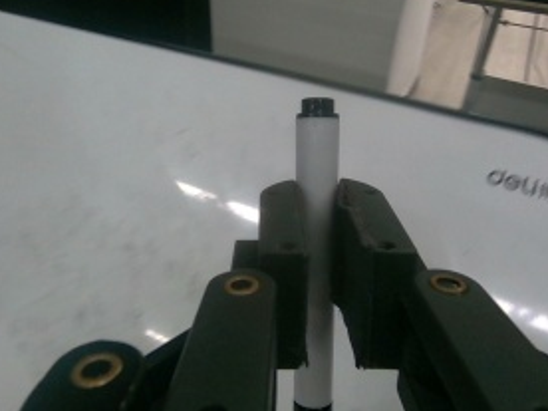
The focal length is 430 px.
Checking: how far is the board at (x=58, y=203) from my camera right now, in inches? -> It's about 8.4 in away.
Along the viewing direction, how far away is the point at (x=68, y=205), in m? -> Around 0.212 m.
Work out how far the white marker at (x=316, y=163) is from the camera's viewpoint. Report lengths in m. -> 0.104 m from the camera.
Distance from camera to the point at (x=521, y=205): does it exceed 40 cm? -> no
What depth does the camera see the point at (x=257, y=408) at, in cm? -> 4.9 cm or so.
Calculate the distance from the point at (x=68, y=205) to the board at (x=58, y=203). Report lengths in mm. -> 6 mm or so.
